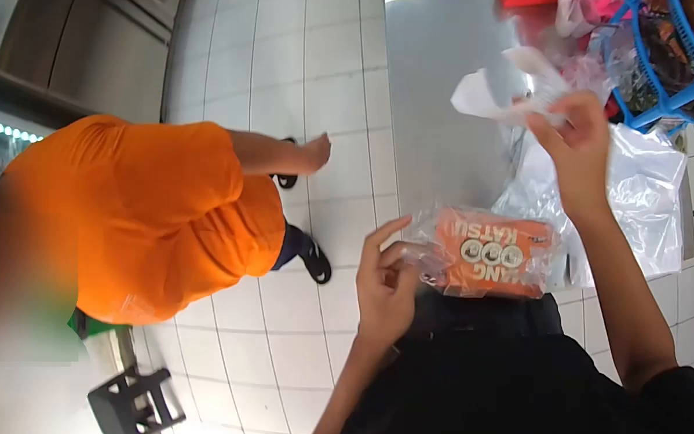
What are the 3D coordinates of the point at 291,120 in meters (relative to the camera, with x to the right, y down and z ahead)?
(-0.281, -0.460, 1.687)

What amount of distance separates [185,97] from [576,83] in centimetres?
192.9

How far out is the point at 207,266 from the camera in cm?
62.3

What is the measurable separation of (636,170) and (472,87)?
45.1 cm

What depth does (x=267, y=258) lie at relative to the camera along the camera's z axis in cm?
83.2

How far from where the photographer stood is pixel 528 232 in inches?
18.52

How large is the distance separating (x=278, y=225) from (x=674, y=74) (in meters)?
0.91

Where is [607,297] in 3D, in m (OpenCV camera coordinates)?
(0.297, 0.107, 0.328)

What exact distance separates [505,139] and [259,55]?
1547mm

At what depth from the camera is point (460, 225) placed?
1.602 feet

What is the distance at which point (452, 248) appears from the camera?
1.604ft

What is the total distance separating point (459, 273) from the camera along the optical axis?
458mm

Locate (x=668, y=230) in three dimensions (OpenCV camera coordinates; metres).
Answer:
(0.663, 0.054, 0.519)

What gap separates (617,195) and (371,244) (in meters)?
0.54

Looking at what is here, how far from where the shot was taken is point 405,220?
1.217 feet

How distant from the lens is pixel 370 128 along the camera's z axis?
5.241ft

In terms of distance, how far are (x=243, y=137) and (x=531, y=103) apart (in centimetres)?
45.1

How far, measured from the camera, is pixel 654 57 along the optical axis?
39.7 cm
